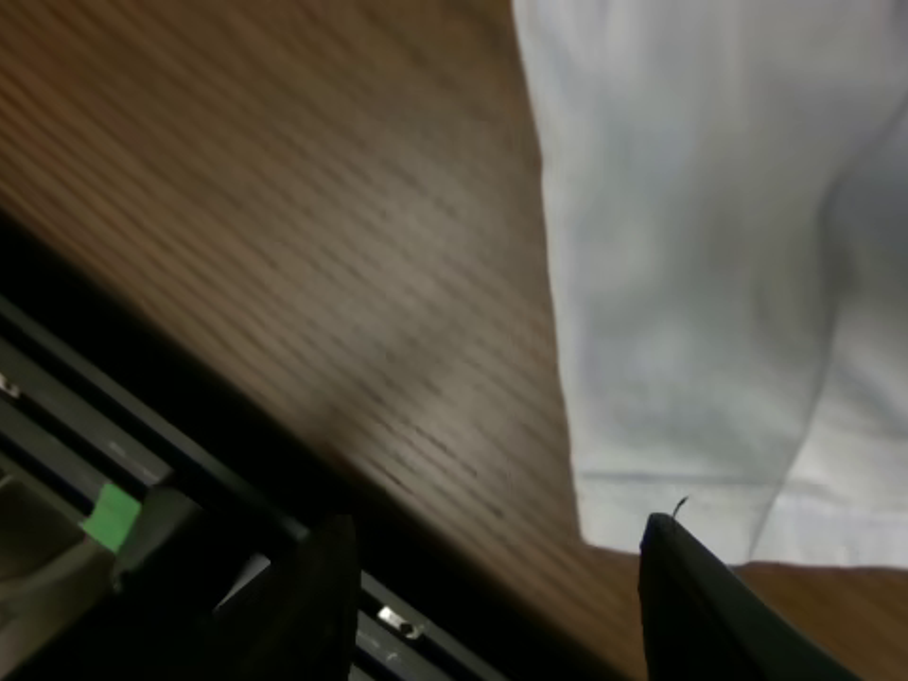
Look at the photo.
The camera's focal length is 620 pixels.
If the goal is to get the white garment at (829,159) farther from the photo's vertical midline, should I tap its right or left side? -> Left.
To approach the green tag at (114,517) from its side facing toward the gripper, should you come in from the right or left, in the camera's view? -> Right.
Suppose the image were accidentally flipped left-to-right. On which side of centre would the green tag at (114,517) then be, left or right? -> Right.
